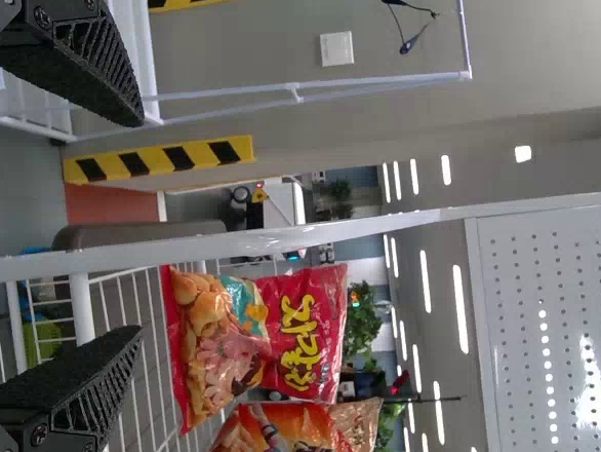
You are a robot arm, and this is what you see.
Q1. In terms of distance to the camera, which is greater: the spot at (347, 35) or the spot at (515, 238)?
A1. spot at (347, 35)

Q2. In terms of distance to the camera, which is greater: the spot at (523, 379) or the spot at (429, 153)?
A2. spot at (429, 153)

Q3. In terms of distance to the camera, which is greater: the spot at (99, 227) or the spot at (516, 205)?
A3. spot at (99, 227)

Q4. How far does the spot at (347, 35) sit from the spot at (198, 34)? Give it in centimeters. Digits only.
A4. 60.1

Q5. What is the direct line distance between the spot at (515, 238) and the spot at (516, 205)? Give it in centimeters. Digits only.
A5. 4.1

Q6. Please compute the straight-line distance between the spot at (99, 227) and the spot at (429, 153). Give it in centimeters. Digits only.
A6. 172.9

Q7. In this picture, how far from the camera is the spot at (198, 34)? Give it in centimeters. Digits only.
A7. 162.5

